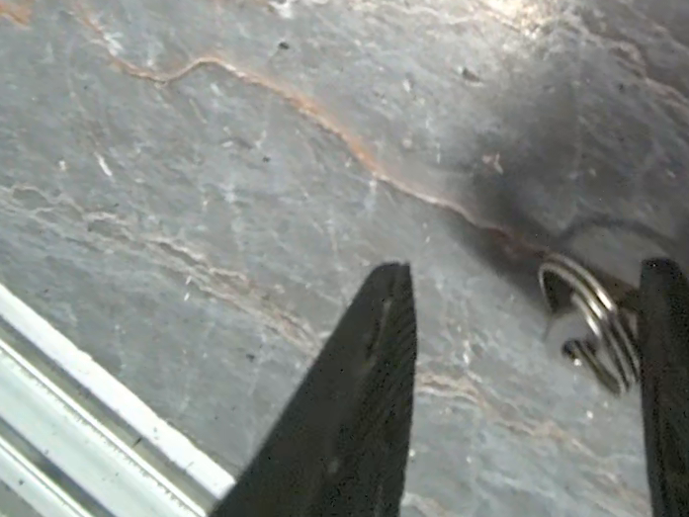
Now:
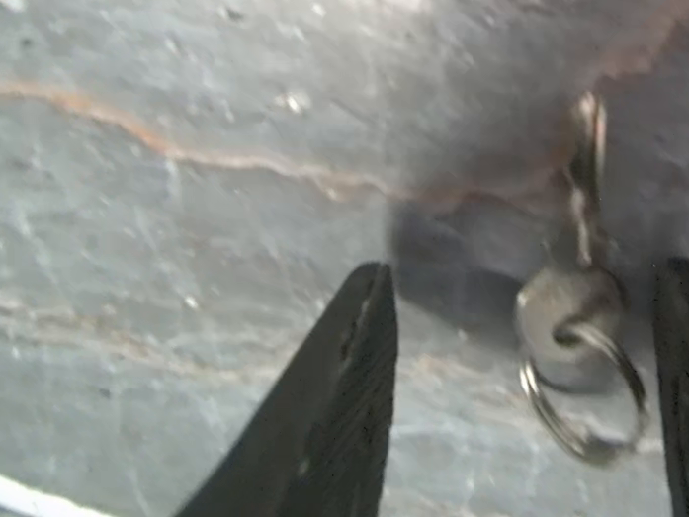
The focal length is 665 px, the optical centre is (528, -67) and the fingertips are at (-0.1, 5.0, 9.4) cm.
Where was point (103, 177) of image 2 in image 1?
[311, 175]
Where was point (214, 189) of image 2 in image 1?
[403, 215]
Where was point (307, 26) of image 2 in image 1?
[531, 103]
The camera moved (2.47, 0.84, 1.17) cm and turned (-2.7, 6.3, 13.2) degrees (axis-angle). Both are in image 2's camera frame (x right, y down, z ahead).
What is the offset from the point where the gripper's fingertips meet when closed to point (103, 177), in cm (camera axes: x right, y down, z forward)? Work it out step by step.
Match in image 1: (311, 175)
Lens distortion: small
With the camera's turn undone = (311, 175) rotated by (2.7, -6.3, -13.2) degrees = (292, 201)
Disparity in x = 292 − 103 = 189 px
Pixels from centre = 292 − 528 = -236 px
Depth = (focal length × move right − pixels from centre × move ahead) / disparity = (665 × 2.47 − (-236) × 1.17) / 189 = (1642.55 − (-276.12)) / 189 = 1918.67 / 189 = 10.2 cm
Right of the camera ≈ -6.5 cm
Down from the camera ≈ 3.5 cm
From the fingertips = (right, down, depth) − fingertips = (-6.5, 3.5, 10.2) − (-0.1, 5.0, 9.4) = (-6.4, -1.5, 0.8) cm
If I closed now, would that point be between the fingertips? no
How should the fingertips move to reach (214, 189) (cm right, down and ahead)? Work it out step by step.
Match in image 1: (403, 215)
Lens distortion: small
With the camera's turn undone = (403, 215) rotated by (2.7, -6.3, -13.2) degrees = (394, 214)
Disparity in x = 394 − 214 = 180 px
Pixels from centre = 394 − 528 = -134 px
Depth = (focal length × move right − pixels from centre × move ahead) / disparity = (665 × 2.47 − (-134) × 1.17) / 180 = (1642.55 − (-156.78)) / 180 = 1799.33 / 180 = 10.0 cm
Right of the camera ≈ -4.7 cm
Down from the camera ≈ 3.6 cm
From the fingertips = (right, down, depth) − fingertips = (-4.7, 3.6, 10.0) − (-0.1, 5.0, 9.4) = (-4.6, -1.4, 0.6) cm
If I closed now, would that point be between the fingertips? maybe
